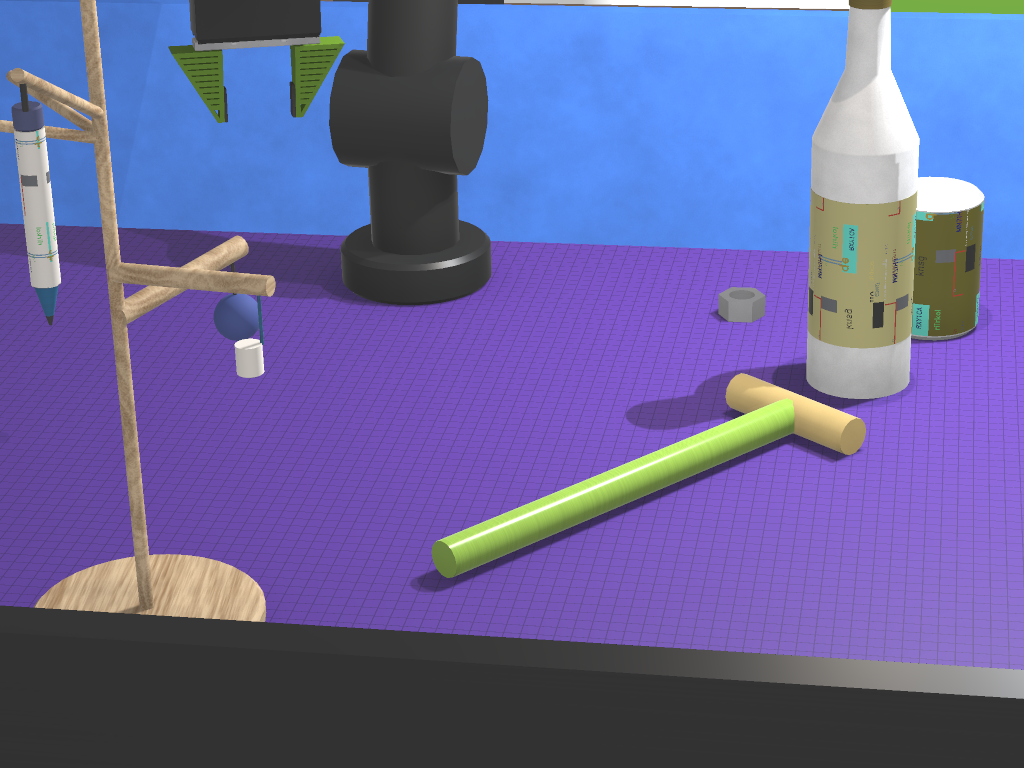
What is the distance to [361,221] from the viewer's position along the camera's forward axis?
2344 millimetres

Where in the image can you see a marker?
[37,204]

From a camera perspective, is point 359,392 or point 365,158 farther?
point 365,158

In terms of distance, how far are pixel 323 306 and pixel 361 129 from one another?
149 millimetres

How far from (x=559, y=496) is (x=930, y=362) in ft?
1.28

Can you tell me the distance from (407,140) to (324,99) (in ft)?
1.29

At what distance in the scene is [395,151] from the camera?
1.94 metres

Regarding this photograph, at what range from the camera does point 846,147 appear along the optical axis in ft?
5.61

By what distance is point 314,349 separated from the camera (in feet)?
6.21

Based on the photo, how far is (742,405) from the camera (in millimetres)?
1746

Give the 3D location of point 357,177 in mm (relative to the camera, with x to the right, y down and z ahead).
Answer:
(-147, -197, 2327)

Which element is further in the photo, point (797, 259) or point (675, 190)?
point (675, 190)

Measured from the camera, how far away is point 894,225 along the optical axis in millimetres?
1729

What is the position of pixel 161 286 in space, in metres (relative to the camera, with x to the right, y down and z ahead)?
(-0.199, -0.055, 1.388)

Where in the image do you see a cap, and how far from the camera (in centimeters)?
(249, 358), 137.6 centimeters

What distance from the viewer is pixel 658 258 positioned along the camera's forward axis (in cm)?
205.5

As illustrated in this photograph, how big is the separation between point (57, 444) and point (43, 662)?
2.778 ft

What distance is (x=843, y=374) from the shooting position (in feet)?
5.82

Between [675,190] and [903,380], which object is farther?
[675,190]
